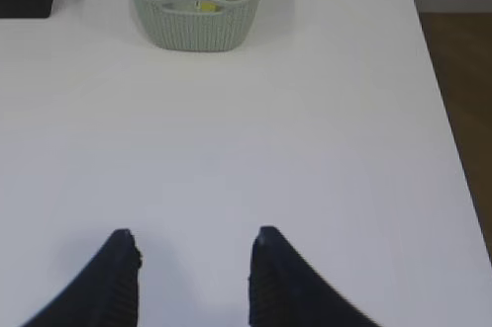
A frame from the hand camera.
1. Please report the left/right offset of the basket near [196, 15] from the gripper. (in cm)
right by 1.4 cm
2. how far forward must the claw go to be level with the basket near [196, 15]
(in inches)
17.3 in
